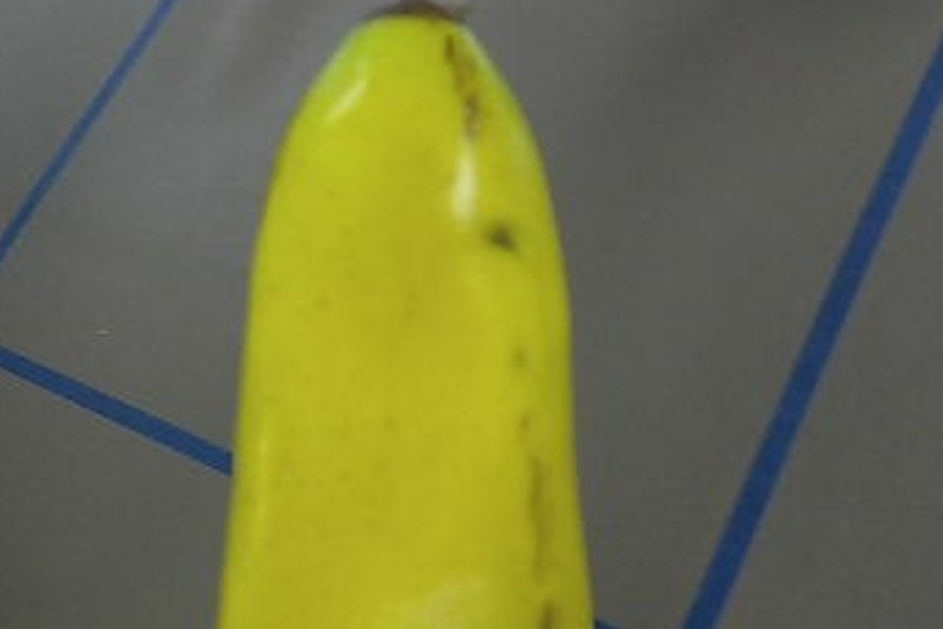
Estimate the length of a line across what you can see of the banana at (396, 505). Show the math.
Physical size: about 4.1 cm
Opposite edges: (231, 509), (578, 501)
Size in the image = sqrt((578 - 231)^2 + (509 - 501)^2) = 347 px
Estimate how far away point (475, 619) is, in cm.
13.6
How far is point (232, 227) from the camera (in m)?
0.606
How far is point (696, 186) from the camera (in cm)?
51.4
